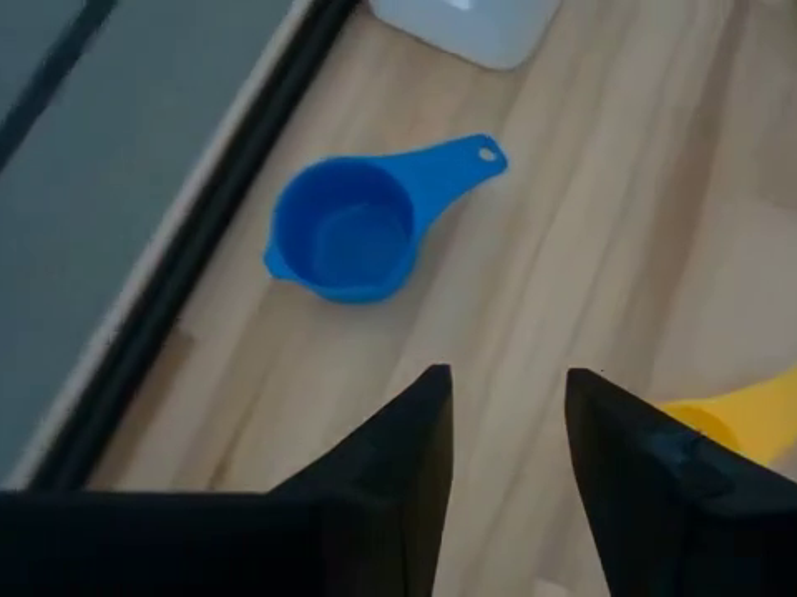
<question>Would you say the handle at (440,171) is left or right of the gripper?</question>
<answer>Left</answer>
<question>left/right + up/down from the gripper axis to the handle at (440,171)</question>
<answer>Left 2.8cm; up 2.2cm</answer>
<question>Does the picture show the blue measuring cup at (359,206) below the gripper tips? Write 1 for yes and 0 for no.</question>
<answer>0</answer>
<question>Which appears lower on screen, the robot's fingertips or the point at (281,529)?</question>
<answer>The point at (281,529)</answer>
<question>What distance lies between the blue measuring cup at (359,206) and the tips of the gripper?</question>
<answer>25.3cm</answer>
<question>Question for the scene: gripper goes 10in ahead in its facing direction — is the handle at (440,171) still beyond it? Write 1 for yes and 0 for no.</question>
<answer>0</answer>
